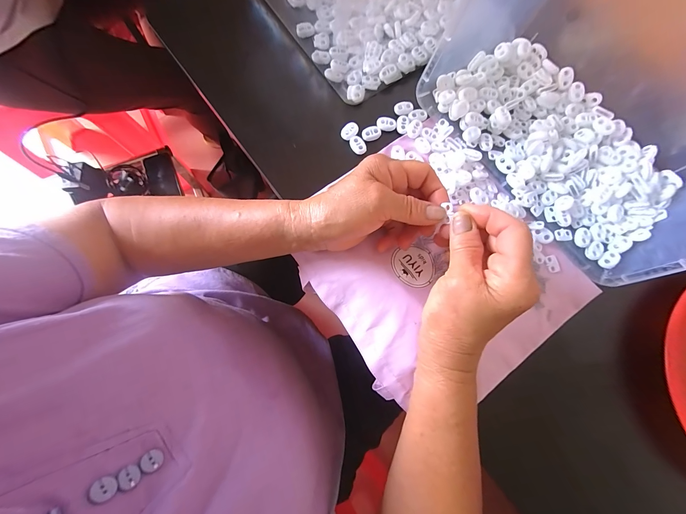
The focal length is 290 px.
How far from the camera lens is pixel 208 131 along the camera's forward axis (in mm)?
904

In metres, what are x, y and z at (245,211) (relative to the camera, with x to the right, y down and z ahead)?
(-0.090, -0.042, 0.267)

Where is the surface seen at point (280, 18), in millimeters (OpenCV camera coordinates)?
(-76, -289, 349)

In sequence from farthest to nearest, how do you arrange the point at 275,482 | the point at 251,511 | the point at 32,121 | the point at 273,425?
the point at 32,121, the point at 273,425, the point at 275,482, the point at 251,511

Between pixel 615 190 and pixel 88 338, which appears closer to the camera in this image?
pixel 88 338

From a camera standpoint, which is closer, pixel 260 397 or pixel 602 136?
pixel 260 397

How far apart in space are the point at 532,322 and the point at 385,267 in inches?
6.40

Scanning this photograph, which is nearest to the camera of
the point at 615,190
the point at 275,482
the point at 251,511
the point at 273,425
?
the point at 251,511

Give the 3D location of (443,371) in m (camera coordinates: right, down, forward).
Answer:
(0.077, 0.087, 0.221)

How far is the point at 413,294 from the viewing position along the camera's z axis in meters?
0.281

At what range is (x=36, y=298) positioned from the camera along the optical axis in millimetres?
207

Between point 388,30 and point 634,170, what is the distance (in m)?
0.321

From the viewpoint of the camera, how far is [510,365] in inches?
11.12

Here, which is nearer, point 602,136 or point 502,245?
point 502,245

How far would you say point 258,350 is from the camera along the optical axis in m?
0.333

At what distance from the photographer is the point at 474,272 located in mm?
206

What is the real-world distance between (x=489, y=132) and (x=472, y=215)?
16.4 centimetres

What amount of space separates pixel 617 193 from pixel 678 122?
8.9 centimetres

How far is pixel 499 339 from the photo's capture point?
0.968ft

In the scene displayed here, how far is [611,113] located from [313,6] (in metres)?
0.372

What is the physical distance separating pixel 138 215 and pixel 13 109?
0.648 meters

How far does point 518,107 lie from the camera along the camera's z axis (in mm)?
341

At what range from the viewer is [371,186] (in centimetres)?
23.2
